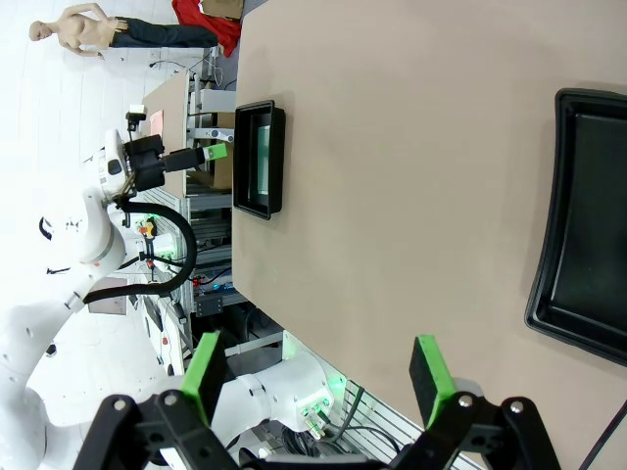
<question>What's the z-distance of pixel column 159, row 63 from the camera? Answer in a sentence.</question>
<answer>That's 2680mm.</answer>
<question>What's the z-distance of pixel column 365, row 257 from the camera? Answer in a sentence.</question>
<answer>That's 431mm.</answer>
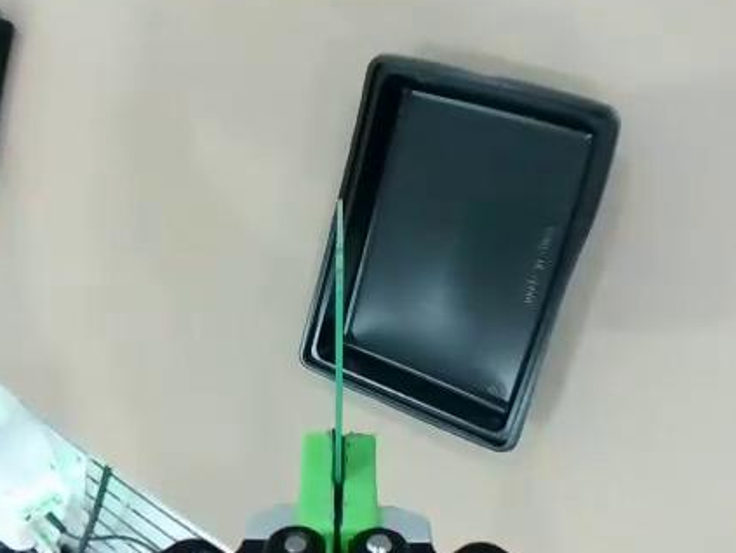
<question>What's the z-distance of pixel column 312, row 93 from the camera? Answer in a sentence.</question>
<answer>That's 387mm.</answer>
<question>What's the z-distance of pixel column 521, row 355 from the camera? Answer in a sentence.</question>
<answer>That's 348mm.</answer>
